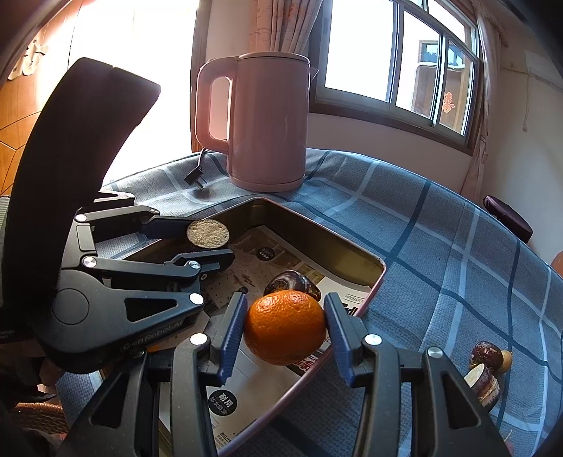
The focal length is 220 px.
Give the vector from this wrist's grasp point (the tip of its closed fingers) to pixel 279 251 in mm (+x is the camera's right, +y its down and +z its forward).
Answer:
(-5, -27, 94)

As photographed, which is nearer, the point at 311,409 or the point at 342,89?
the point at 311,409

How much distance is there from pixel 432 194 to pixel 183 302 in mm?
374

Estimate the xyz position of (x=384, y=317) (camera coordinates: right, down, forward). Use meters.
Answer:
(0.089, 0.067, 0.168)

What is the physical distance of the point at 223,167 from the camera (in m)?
0.400

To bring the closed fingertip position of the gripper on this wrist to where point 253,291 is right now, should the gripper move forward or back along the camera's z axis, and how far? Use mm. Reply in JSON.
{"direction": "forward", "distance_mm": 53}

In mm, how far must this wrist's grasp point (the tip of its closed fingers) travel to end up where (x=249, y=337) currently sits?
36

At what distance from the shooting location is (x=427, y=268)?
22.4 centimetres

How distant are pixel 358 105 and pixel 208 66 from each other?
109.4 cm

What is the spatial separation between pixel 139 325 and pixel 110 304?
15mm

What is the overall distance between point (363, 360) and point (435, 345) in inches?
5.41

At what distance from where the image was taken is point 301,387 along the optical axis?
89 millimetres

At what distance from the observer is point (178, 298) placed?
90 mm

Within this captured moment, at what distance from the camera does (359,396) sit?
0.114 m

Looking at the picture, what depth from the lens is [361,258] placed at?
0.169m

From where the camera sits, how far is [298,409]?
107mm

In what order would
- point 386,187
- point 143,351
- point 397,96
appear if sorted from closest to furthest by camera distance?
1. point 143,351
2. point 386,187
3. point 397,96

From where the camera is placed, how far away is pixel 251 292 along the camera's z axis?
18.2cm

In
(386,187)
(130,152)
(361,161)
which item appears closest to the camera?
(386,187)

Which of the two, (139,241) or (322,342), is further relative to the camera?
(139,241)

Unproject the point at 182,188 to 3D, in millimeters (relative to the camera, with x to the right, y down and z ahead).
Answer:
(-172, -90, 328)

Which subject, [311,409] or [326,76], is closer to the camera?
[311,409]

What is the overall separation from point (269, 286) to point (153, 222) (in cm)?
9.8

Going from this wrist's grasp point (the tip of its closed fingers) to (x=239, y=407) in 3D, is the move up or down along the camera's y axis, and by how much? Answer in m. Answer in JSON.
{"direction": "down", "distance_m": 0.068}

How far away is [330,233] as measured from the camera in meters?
0.182

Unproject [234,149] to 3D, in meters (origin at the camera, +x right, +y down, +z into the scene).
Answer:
(-0.080, -0.151, 0.322)

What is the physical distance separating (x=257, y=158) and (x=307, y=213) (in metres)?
0.121
